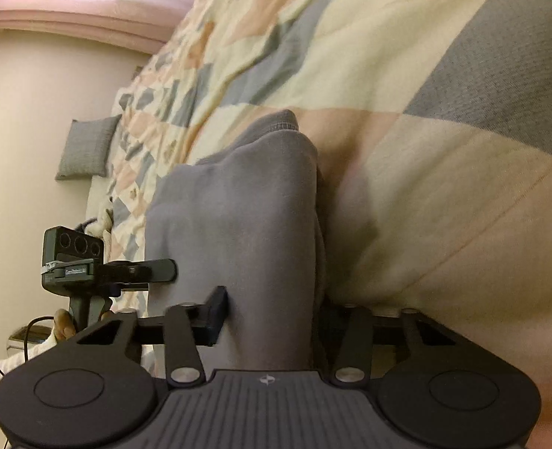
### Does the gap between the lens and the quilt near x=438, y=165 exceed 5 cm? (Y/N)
Y

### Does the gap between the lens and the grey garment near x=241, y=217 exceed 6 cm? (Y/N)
Y

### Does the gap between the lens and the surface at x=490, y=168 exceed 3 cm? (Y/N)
Y

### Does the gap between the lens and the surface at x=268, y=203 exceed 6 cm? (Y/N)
Y

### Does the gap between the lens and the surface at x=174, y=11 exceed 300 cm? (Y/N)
N

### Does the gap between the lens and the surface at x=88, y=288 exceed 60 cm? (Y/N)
N

